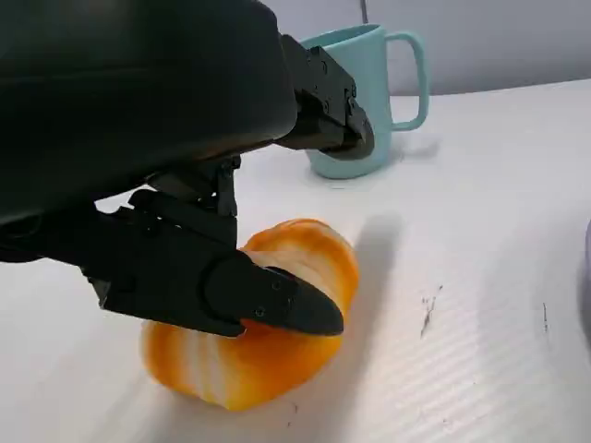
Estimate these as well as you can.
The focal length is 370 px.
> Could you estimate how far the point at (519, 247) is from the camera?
Depth: 18.7 cm.
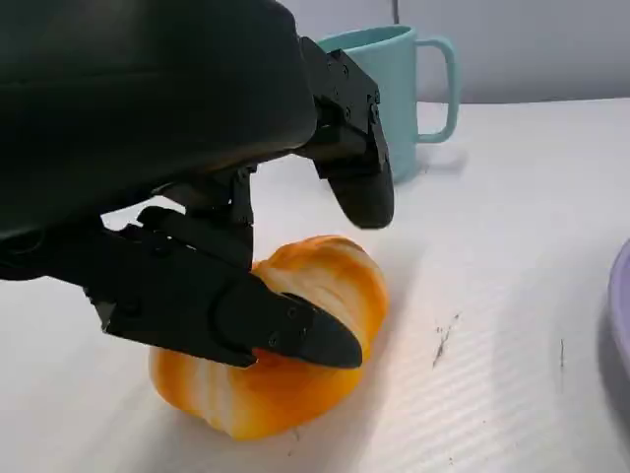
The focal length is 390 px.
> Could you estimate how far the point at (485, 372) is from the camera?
Depth: 15.4 cm.
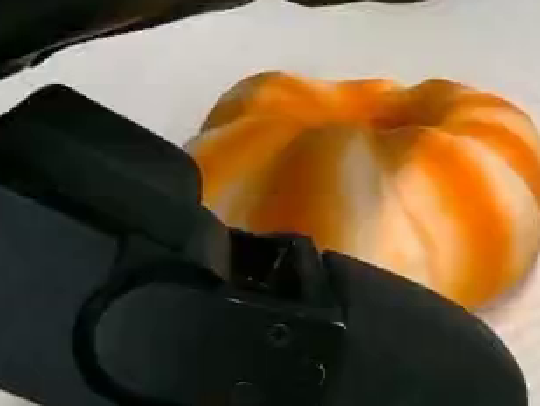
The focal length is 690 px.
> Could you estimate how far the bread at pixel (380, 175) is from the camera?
Depth: 16.0 cm.
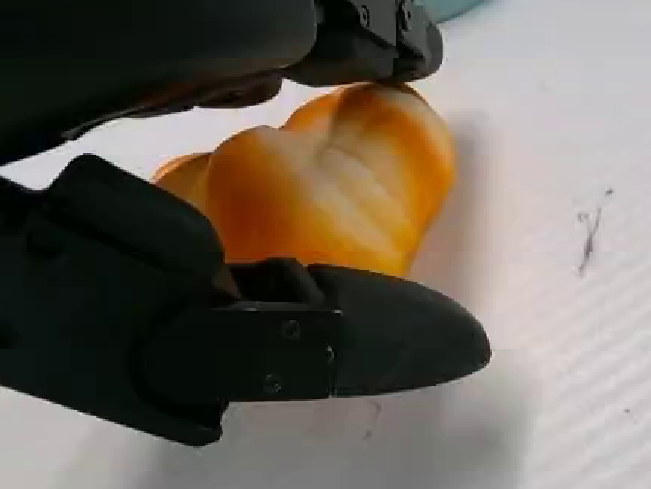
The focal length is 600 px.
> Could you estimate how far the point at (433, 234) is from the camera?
Depth: 18.2 cm.
